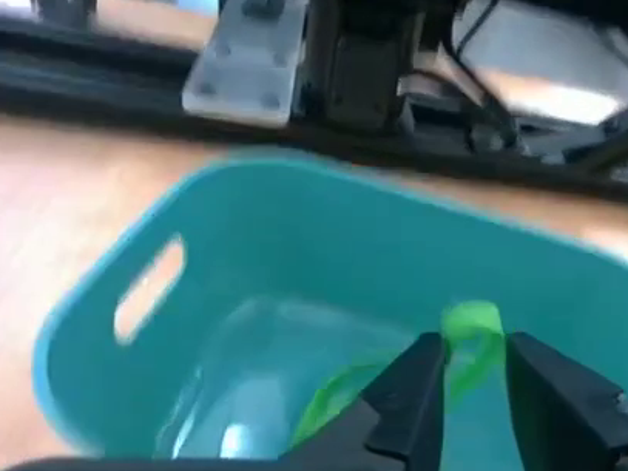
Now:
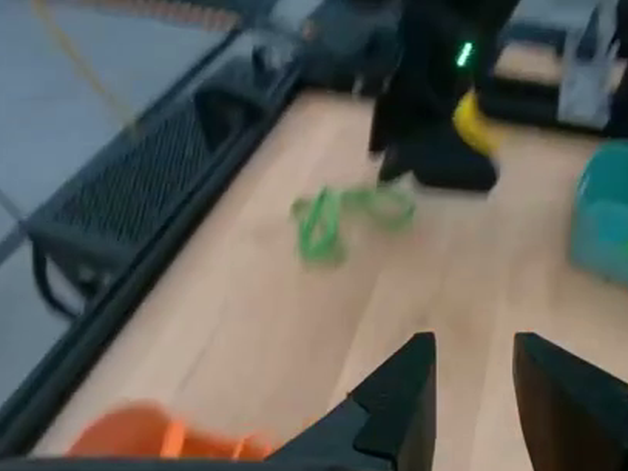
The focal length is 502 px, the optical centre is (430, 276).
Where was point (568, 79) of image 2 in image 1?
[219, 45]
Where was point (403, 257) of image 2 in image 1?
out of view
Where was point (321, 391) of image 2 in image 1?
out of view
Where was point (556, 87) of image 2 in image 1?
[192, 57]
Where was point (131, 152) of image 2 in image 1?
out of view
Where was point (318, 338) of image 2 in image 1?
out of view
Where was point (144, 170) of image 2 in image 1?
out of view
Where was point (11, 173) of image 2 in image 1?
out of view
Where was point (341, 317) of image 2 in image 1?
out of view
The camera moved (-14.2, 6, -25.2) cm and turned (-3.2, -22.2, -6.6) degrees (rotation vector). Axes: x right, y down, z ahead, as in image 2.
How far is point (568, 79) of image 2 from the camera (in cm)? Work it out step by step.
Same point in image 1: (219, 45)
Lens distortion: small
Corrected for the turn = (219, 45) rotated by (3.2, 22.2, 6.6) degrees = (449, 17)
Shift in x = 449 - 568 = -119 px
Pixels from centre = 449 - 430 = 19 px
Depth = (focal length * move right - pixels from centre * move ahead) / shift = (502 * (-14.2) - 19 * (-25.2)) / (-119) = (-7128.4 - (-478.8)) / (-119) = -6649.6 / (-119) = 55.9 cm
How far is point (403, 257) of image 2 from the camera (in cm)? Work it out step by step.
Same point in image 1: out of view, so can't triangulate
Estimated depth ~ 40.2 cm
